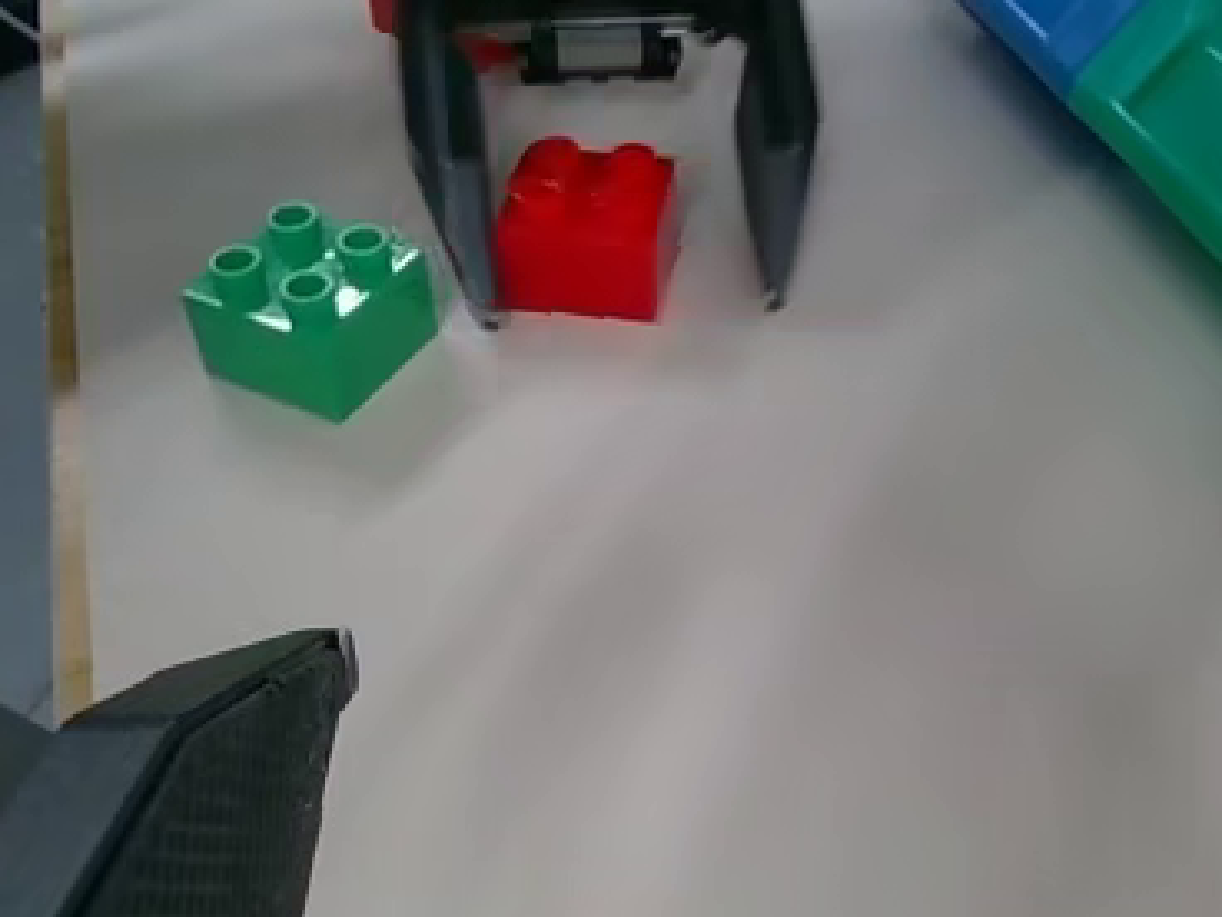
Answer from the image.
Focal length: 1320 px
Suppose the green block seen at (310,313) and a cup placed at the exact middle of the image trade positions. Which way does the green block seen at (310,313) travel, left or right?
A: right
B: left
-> A: right
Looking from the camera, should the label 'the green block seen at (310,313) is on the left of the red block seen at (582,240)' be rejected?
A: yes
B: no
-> B: no
